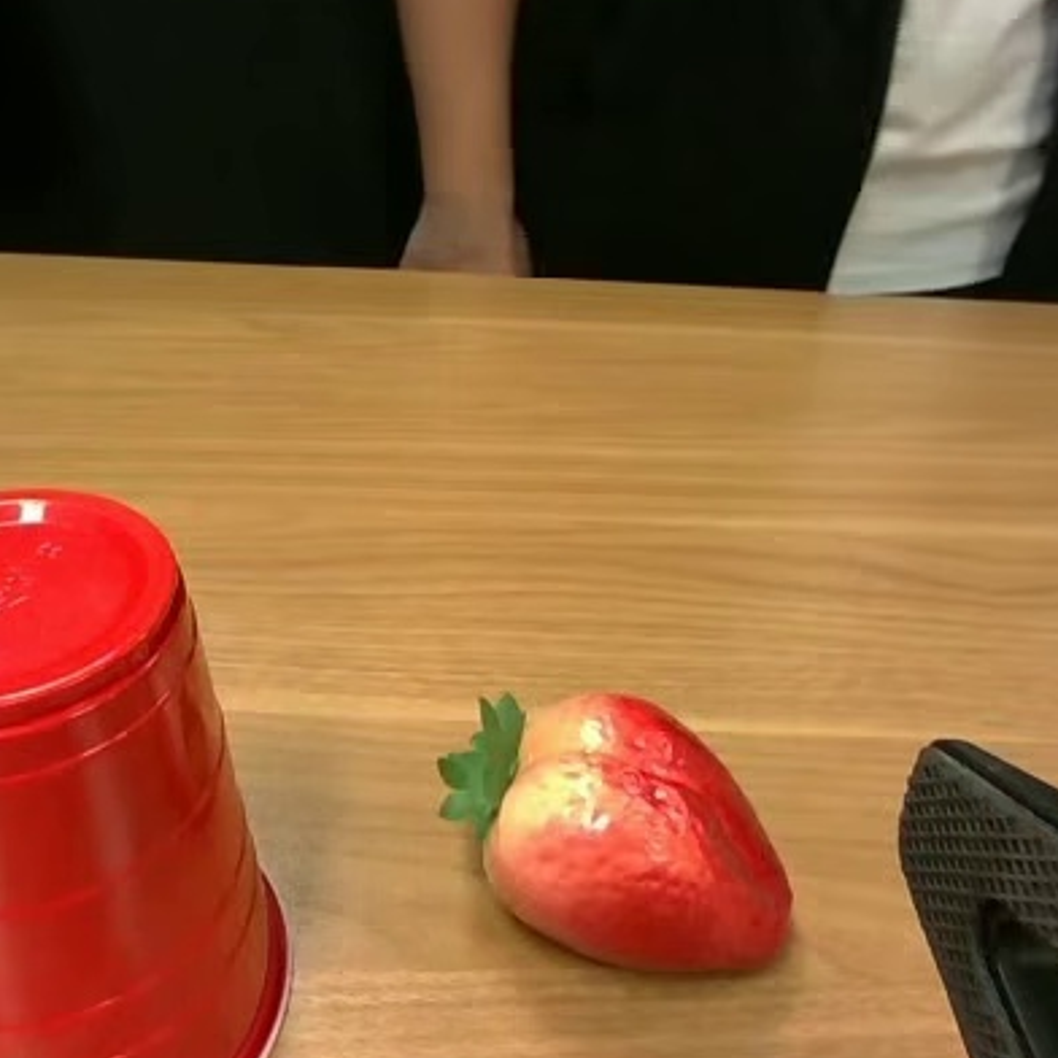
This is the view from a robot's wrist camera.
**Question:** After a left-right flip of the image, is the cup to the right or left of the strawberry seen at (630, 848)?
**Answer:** Right.

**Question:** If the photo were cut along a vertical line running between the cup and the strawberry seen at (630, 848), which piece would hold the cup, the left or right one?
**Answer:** Left.

